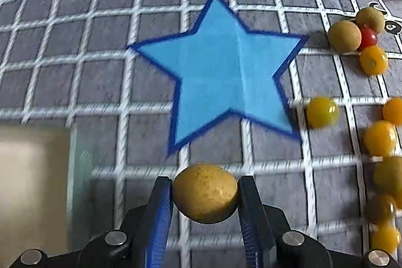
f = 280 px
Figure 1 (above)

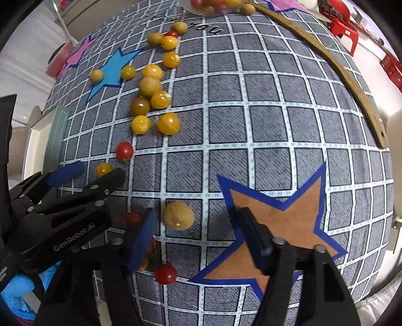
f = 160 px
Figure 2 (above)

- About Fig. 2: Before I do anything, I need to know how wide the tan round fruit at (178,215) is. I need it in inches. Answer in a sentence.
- The real-world width of the tan round fruit at (178,215) is close to 1.0 in.
